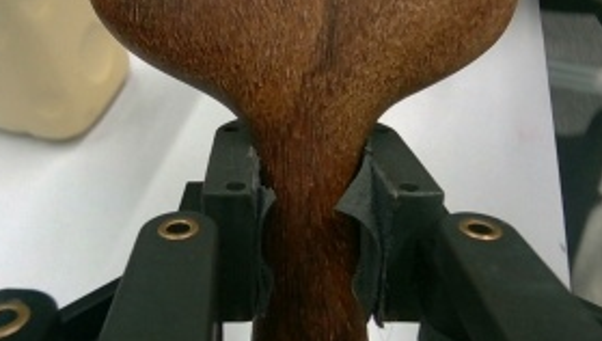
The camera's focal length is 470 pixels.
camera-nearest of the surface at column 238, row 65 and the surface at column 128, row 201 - The surface at column 238, row 65.
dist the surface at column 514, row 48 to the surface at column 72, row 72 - 29 centimeters.
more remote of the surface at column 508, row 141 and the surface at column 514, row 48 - The surface at column 514, row 48.
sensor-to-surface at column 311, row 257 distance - 9 centimeters.
